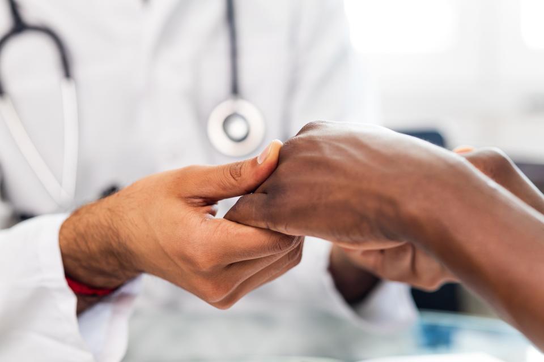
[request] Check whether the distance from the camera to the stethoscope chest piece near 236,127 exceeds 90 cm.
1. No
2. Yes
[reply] 1
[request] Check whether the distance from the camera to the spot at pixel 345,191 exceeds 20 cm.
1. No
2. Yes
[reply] 2
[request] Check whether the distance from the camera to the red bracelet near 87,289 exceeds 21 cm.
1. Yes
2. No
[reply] 1
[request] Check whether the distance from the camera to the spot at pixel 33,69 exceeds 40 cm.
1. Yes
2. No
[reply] 1
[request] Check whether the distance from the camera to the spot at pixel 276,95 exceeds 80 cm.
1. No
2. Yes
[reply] 1
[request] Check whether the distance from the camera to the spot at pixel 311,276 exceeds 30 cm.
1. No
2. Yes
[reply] 2
